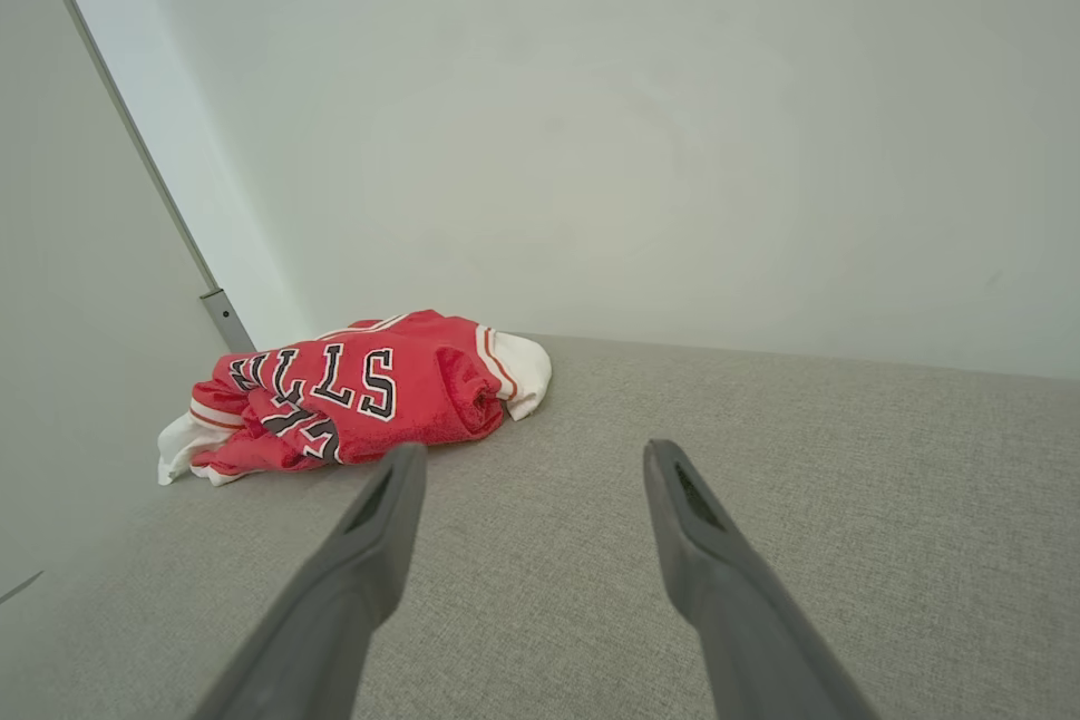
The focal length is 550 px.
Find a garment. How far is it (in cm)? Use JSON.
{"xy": [353, 397], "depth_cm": 35.6}
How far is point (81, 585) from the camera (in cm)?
37.1
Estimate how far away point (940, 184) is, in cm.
43.4
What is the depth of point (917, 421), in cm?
29.5
